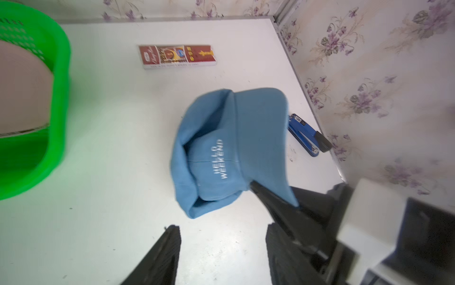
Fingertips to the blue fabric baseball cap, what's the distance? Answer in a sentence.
Distance is 104 millimeters.

